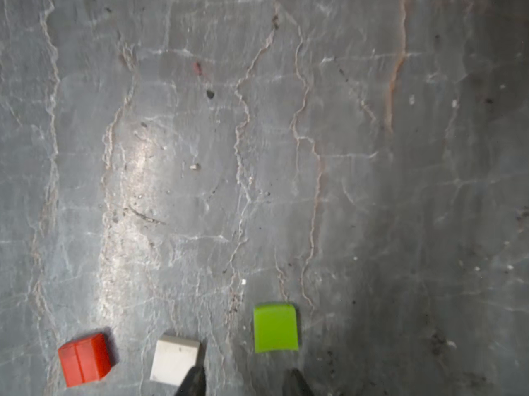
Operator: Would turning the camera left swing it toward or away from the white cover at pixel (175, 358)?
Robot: toward
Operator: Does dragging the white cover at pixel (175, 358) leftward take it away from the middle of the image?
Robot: yes
